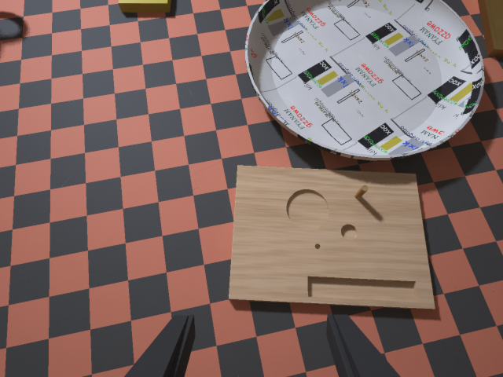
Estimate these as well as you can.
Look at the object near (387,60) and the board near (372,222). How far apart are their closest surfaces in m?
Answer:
0.012 m
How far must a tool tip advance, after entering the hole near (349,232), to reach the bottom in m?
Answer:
0.005 m
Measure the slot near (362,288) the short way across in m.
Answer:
0.018 m
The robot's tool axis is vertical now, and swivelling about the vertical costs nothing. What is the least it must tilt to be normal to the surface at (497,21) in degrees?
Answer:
0°
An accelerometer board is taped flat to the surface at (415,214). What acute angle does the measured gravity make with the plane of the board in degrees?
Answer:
90°
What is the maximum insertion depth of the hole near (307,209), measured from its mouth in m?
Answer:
0.003 m
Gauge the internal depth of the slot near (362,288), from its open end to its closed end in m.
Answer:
0.006 m
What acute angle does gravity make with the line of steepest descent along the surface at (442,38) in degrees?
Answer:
61°
